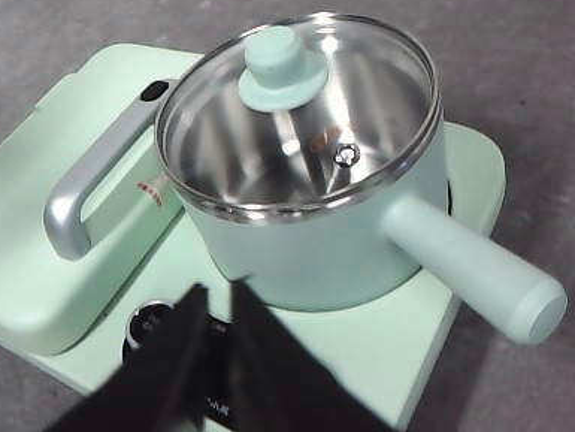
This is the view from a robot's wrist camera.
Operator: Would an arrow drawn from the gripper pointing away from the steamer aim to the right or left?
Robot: left
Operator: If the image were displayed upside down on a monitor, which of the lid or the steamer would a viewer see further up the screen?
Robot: the steamer
